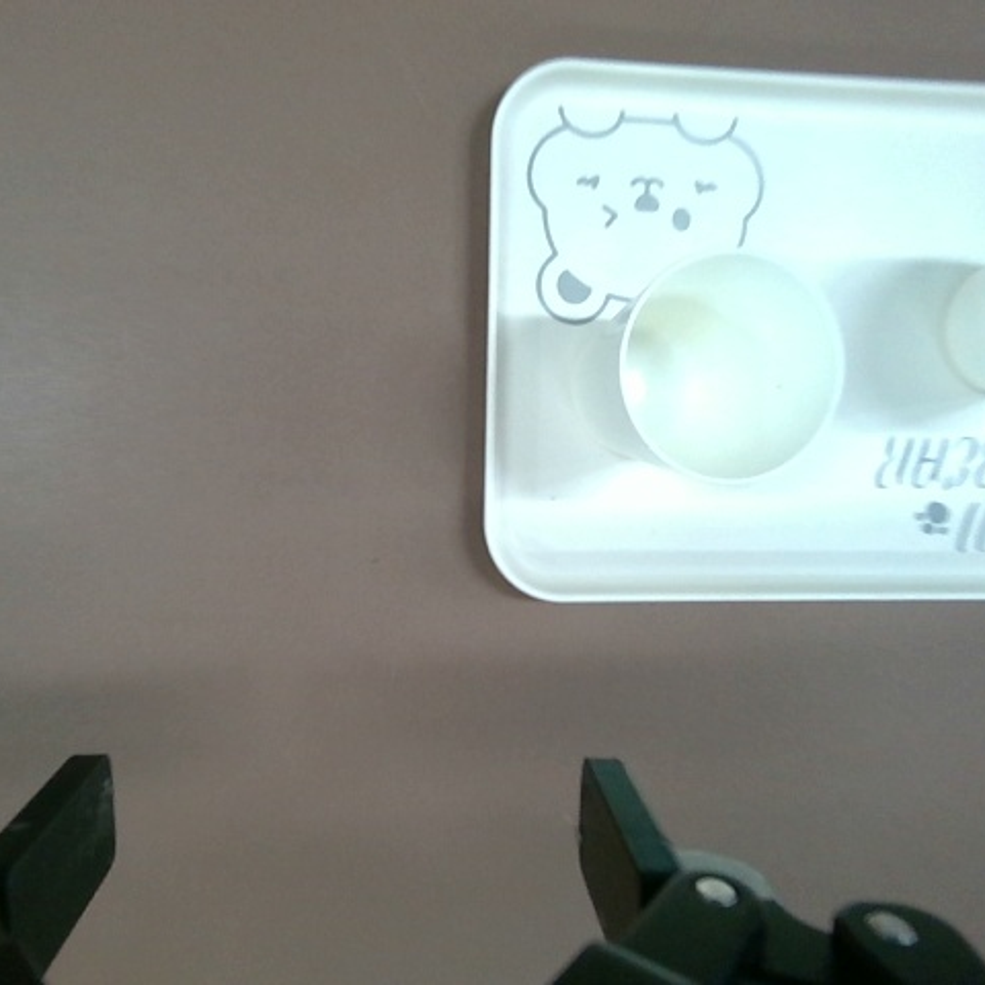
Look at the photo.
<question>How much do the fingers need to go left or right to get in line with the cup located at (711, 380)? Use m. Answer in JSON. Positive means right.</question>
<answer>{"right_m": 0.145}</answer>
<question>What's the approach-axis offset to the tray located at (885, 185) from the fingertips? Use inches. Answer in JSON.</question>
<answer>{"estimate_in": 7.9}</answer>
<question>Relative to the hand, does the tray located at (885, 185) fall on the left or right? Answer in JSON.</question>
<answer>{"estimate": "right"}</answer>
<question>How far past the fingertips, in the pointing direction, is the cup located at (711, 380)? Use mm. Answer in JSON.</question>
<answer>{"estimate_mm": 187}</answer>
